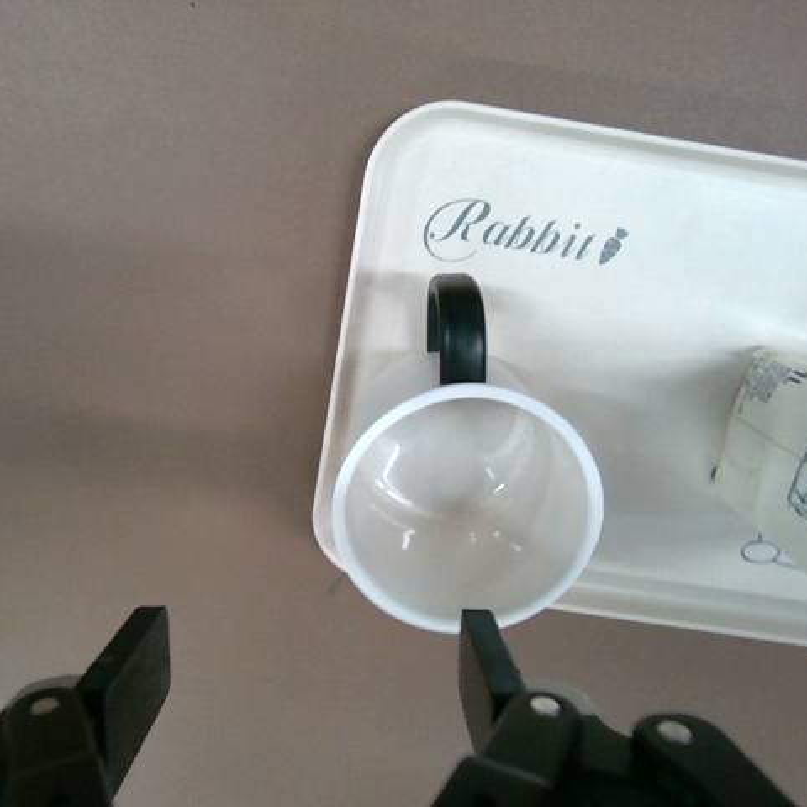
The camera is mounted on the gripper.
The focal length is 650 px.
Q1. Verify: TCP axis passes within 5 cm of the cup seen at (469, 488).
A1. no

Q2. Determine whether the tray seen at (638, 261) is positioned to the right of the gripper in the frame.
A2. yes

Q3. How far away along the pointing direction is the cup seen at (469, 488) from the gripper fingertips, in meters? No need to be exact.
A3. around 0.15 m

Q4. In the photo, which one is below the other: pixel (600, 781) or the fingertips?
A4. pixel (600, 781)

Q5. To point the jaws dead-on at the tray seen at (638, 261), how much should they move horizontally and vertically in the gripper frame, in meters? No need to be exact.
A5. right: 0.13 m; up: 0.12 m

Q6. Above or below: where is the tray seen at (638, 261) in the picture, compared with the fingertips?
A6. above

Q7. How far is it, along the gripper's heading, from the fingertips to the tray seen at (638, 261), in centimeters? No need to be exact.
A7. around 13 cm

